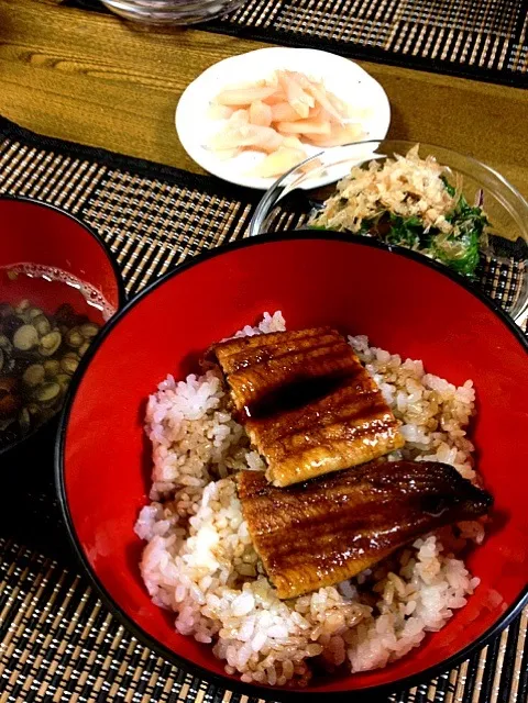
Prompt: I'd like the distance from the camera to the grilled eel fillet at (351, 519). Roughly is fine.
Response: ~35cm

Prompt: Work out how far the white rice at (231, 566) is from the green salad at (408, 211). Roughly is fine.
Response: ~20cm

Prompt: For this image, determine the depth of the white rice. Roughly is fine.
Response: ~36cm

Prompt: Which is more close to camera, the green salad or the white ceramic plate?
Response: The green salad

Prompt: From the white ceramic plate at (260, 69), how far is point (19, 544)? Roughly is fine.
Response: ~32cm

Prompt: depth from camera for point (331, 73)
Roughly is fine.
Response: ~57cm

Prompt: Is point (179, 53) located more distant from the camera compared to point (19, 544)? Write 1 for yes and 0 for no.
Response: 1

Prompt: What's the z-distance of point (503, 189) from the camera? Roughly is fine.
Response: ~48cm

